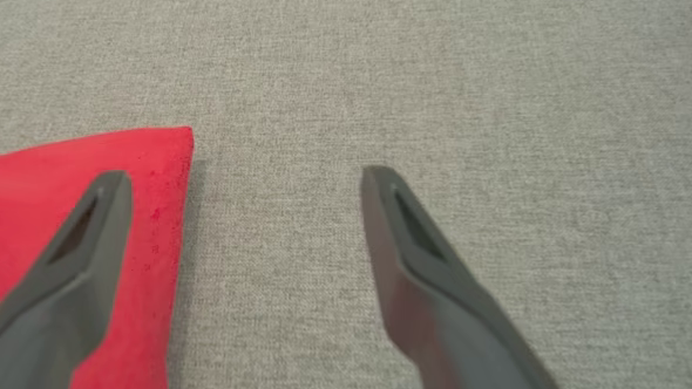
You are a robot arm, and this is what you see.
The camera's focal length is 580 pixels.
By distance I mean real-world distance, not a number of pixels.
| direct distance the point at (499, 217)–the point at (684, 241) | 55 mm. |
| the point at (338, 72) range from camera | 247 mm. |
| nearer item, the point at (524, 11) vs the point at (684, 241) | The point at (684, 241). |
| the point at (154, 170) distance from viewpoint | 196 mm. |
